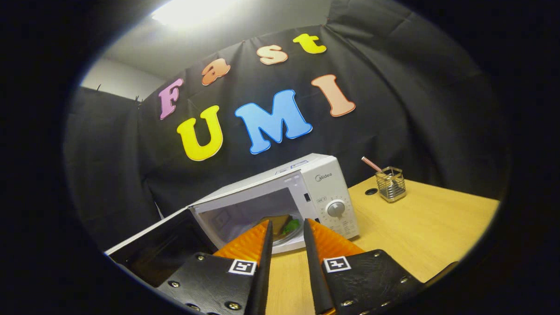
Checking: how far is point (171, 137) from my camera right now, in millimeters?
813
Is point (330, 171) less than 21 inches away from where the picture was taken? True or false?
true
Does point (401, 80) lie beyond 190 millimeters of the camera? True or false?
true
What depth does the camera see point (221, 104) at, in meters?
0.784
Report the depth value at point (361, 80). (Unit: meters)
0.655
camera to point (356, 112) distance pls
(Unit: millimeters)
689
